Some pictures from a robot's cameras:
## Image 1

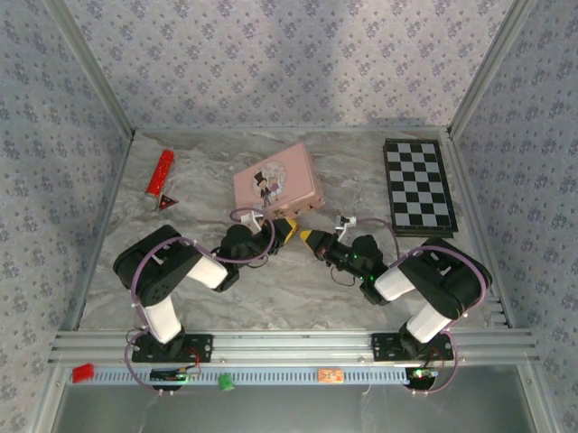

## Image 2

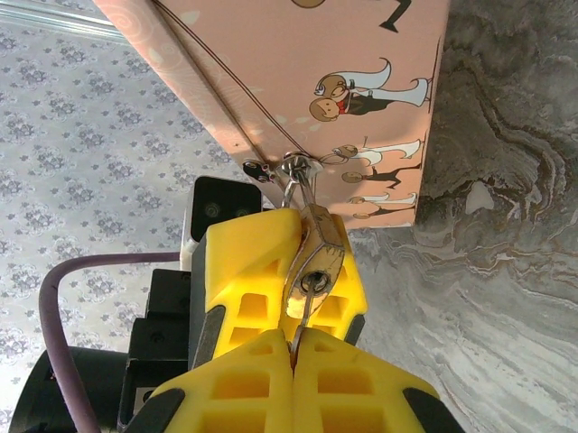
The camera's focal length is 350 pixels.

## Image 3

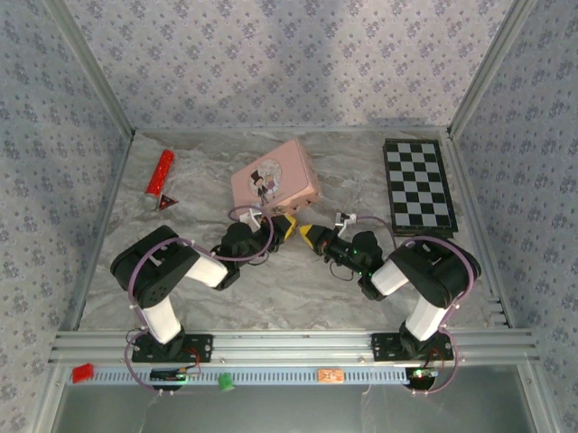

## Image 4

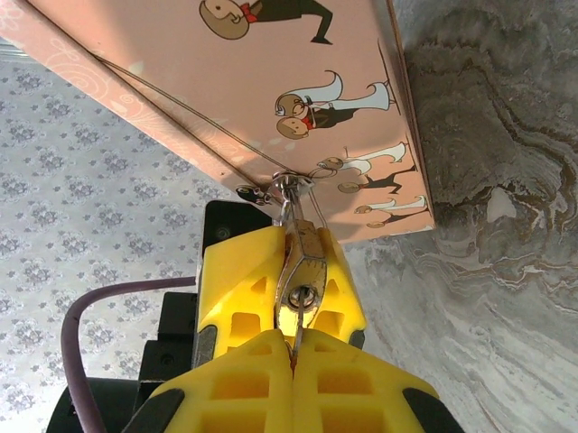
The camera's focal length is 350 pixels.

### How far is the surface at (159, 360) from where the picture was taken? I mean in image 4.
Approximately 0.155 meters.

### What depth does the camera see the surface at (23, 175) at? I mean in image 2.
I'd estimate 0.670 meters.

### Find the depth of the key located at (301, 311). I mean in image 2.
The camera is 0.115 meters from the key located at (301, 311).

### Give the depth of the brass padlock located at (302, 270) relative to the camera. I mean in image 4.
Its depth is about 0.102 meters.

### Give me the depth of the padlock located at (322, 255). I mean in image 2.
0.104 meters or so.

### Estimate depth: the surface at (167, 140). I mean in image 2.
I'd estimate 0.738 meters.

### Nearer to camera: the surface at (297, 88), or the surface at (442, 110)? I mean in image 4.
The surface at (297, 88) is closest.

